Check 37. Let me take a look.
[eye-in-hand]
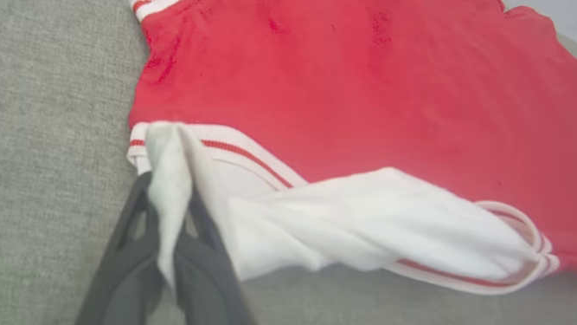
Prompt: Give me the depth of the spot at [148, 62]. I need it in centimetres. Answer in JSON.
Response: {"estimate_cm": 18.2}

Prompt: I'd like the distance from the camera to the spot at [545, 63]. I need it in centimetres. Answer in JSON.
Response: {"estimate_cm": 38.8}

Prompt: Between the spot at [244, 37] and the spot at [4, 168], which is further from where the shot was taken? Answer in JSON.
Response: {"estimate": "spot at [244, 37]"}

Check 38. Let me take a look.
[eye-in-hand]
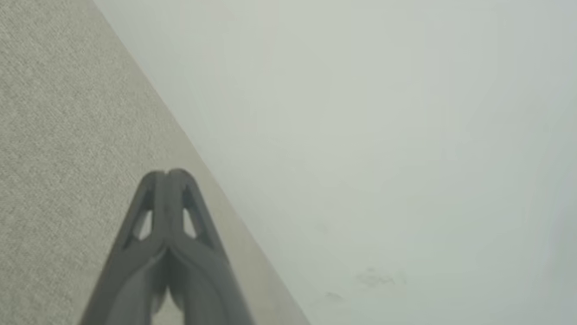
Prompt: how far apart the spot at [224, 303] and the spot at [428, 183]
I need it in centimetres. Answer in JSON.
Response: {"estimate_cm": 79.2}

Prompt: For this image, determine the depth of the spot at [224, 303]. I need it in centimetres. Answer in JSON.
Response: {"estimate_cm": 6.8}

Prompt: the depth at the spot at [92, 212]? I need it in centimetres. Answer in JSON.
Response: {"estimate_cm": 24.2}

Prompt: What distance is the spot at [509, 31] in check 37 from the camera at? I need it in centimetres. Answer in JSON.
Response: {"estimate_cm": 38.5}

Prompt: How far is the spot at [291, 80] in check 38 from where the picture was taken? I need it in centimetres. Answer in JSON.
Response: {"estimate_cm": 66.2}

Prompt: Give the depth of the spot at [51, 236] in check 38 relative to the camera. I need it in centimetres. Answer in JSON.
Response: {"estimate_cm": 20.2}

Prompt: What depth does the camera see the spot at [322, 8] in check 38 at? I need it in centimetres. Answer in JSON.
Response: {"estimate_cm": 60.5}

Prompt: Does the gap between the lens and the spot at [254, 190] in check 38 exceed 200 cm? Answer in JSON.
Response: {"estimate": false}

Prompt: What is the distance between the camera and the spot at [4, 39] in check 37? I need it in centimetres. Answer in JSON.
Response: {"estimate_cm": 15.0}

